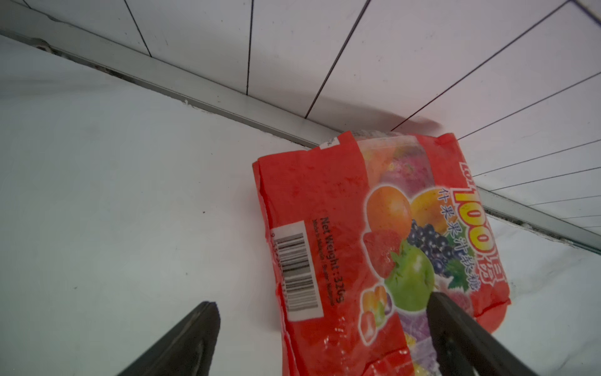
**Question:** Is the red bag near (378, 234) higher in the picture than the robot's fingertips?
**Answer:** Yes.

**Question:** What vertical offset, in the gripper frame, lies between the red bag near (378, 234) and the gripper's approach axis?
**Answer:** In the wrist view, the vertical jog that puts the tool tip in line with the red bag is 0.3 in up.

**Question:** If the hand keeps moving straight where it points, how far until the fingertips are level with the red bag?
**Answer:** Along the tool axis, the red bag sits beyond the tool tip by 1.5 in.

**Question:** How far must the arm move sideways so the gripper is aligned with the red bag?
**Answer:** Laterally, the red bag lies away from the gripper tips by 1.6 in to the right.

